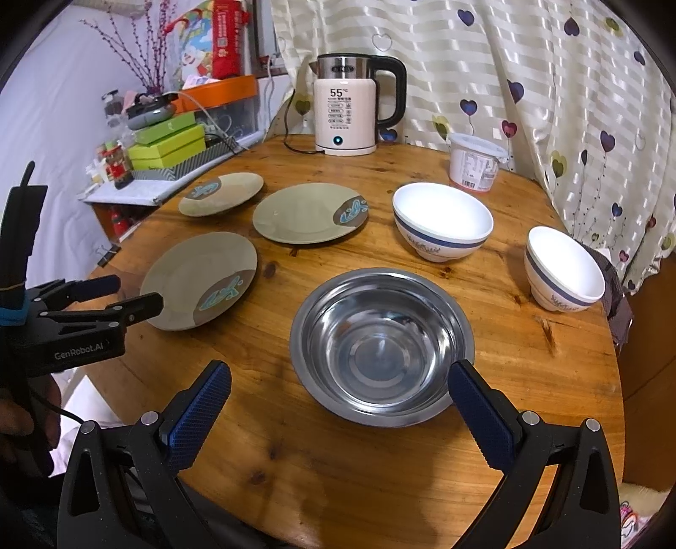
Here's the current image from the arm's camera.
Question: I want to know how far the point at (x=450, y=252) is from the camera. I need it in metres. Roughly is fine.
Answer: The depth of the point at (x=450, y=252) is 0.23 metres.

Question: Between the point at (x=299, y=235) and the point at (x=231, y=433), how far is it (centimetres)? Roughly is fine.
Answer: In the real scene, the point at (x=231, y=433) and the point at (x=299, y=235) are separated by 22 centimetres, point to point.

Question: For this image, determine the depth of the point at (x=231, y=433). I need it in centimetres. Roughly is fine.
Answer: The point at (x=231, y=433) lies at roughly 16 centimetres from the camera.

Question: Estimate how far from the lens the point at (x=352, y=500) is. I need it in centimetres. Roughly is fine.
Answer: The z-distance from the camera to the point at (x=352, y=500) is 13 centimetres.

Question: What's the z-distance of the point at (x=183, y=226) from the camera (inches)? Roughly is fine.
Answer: In camera coordinates, the point at (x=183, y=226) has a depth of 14 inches.

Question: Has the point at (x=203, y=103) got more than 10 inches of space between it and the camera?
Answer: Yes

